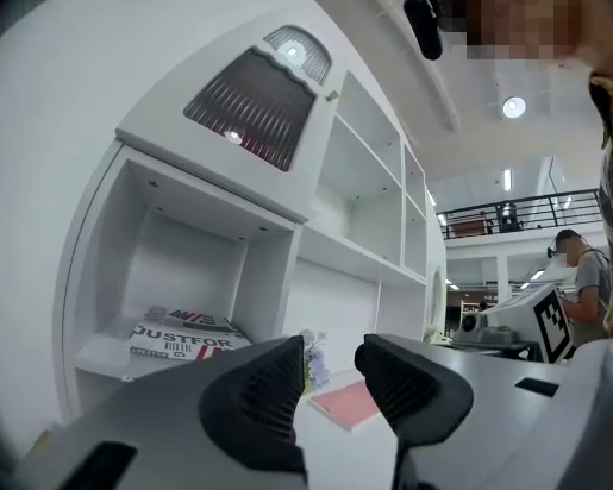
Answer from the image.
**In this picture, how far from the camera is point (270, 201)? Answer in a sentence.**
The photo places point (270, 201) at a depth of 0.246 m.

**In this picture, how far from the camera is point (399, 190)? Answer in a sentence.**
The photo places point (399, 190) at a depth of 0.576 m.

**In this picture, how far from the camera is point (291, 170)? Answer in a sentence.**
The photo places point (291, 170) at a depth of 0.266 m.

**In this picture, how far from the camera is point (193, 111)? Answer in a sentence.**
The photo places point (193, 111) at a depth of 0.180 m.

**In this picture, how far from the camera is point (195, 287)? Answer in a sentence.**
The photo places point (195, 287) at a depth of 0.379 m.

